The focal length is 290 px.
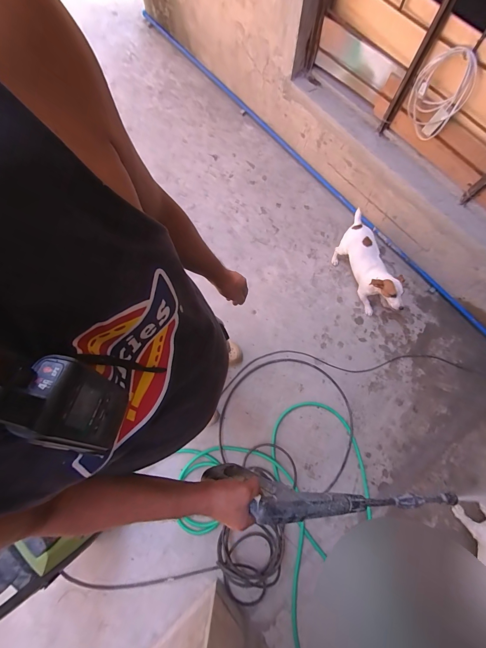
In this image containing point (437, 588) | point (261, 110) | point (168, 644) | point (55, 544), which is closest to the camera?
point (55, 544)

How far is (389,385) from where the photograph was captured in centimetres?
147.8

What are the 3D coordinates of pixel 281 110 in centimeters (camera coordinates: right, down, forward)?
(22.4, -124.0, 166.4)

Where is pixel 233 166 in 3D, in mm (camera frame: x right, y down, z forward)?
(-59, -1000, 1817)

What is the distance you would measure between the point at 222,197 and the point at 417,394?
1.55m

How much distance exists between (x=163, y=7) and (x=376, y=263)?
2125 mm

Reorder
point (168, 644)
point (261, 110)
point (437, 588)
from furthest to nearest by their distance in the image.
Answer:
point (261, 110) > point (437, 588) > point (168, 644)

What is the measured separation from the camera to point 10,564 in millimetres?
853

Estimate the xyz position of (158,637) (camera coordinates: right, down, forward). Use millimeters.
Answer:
(-337, 1253, 1143)

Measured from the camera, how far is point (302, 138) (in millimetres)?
1675

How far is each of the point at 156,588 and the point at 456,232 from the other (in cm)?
204.7

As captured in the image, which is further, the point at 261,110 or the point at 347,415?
the point at 261,110

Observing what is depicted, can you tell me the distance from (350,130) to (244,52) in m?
0.74

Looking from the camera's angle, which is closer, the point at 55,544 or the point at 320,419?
the point at 55,544

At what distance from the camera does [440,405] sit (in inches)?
56.64

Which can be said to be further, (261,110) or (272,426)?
(261,110)

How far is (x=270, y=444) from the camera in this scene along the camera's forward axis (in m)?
1.35

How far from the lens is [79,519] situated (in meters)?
0.38

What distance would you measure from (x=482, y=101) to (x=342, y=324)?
3.334 feet

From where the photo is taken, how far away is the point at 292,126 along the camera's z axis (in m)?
1.67

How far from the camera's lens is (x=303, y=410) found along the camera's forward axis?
1.42 meters

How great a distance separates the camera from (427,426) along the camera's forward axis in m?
1.42

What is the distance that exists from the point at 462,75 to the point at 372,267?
0.76m
